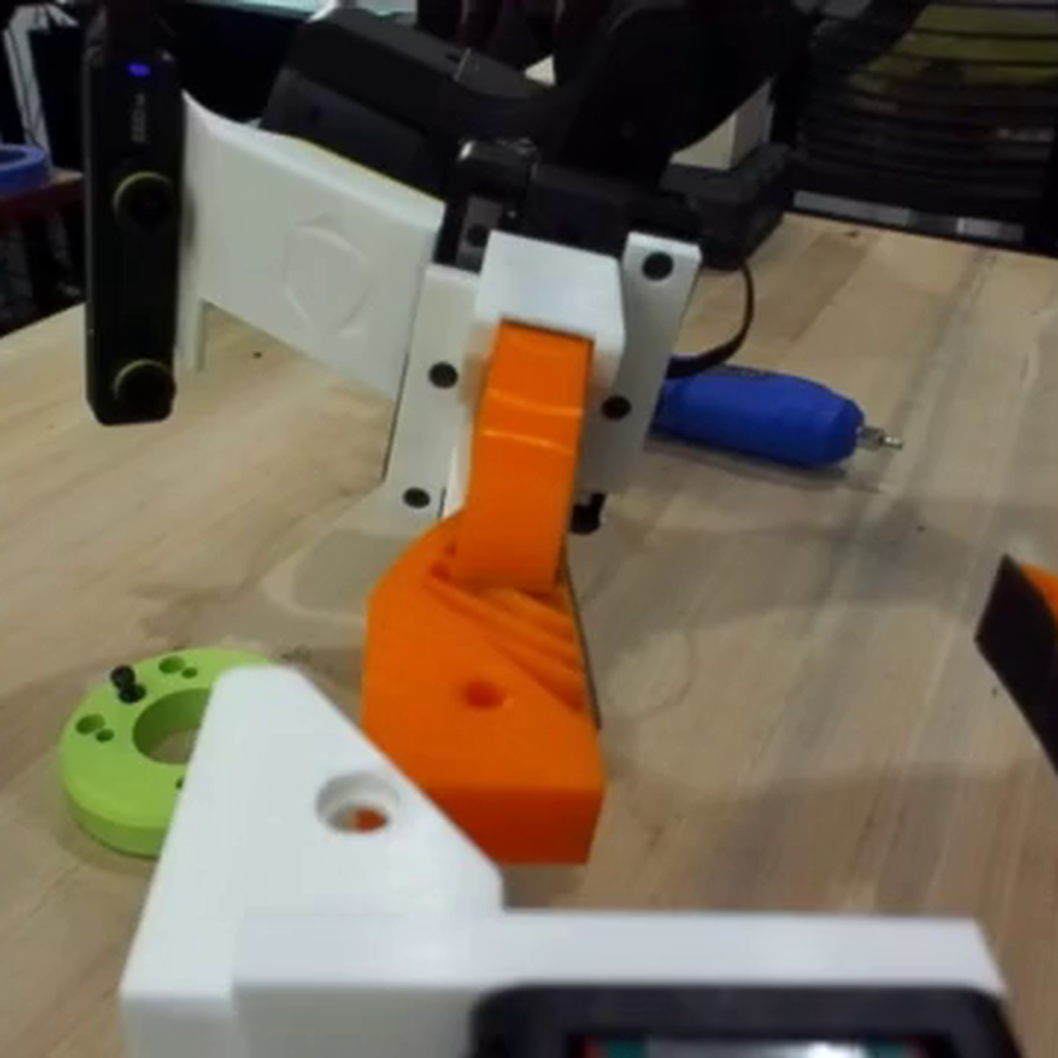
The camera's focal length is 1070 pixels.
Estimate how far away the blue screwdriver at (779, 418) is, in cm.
55.4
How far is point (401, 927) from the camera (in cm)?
9.0
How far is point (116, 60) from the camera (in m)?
0.309
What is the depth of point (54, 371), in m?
0.641
